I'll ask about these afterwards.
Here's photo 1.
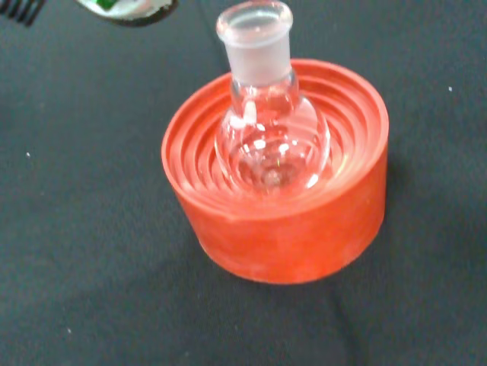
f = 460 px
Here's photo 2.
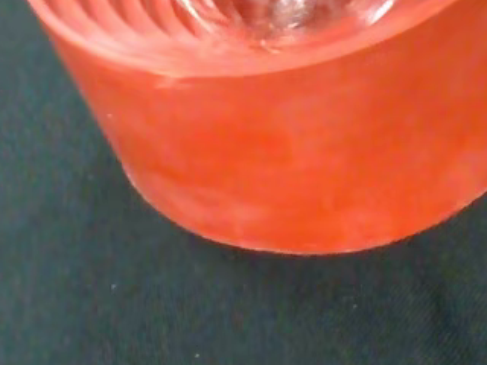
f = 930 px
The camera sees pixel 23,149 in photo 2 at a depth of 20 cm.
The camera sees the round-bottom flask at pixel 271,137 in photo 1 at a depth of 19 cm.
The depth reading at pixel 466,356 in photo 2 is 15 cm.
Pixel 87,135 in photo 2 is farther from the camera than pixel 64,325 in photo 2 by 3 cm.
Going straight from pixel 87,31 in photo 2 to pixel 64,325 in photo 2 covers 5 cm.
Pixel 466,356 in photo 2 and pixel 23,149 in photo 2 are 10 cm apart.
